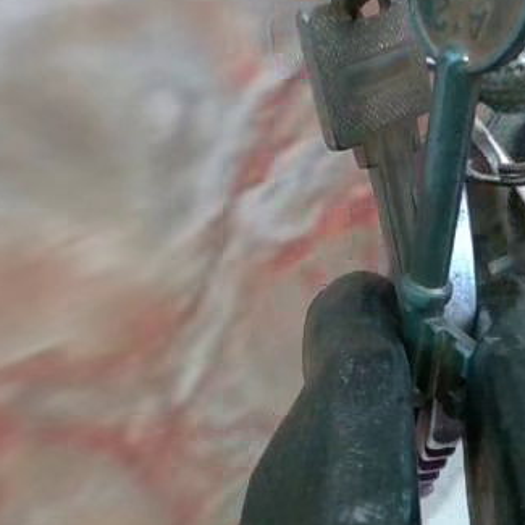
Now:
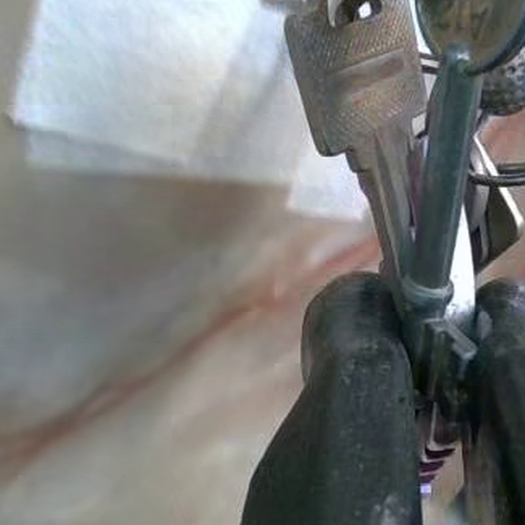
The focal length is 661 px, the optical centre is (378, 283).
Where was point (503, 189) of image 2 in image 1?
on the gripper
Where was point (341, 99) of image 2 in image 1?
moved
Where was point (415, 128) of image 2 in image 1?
moved
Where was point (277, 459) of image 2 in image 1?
on the gripper
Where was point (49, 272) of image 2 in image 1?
out of view
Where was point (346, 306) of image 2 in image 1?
on the gripper
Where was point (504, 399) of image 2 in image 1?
on the gripper
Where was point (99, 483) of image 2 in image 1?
out of view
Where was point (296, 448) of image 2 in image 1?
on the gripper
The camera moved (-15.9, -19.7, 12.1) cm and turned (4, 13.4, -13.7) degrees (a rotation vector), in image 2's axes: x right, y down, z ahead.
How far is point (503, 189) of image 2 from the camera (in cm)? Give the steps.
Same point in image 1: it moves with the camera, so can't triangulate
Estimated depth ≈ 10.1 cm
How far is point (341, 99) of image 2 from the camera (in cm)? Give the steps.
Same point in image 1: it moved, so can't triangulate
Estimated depth ≈ 8.7 cm
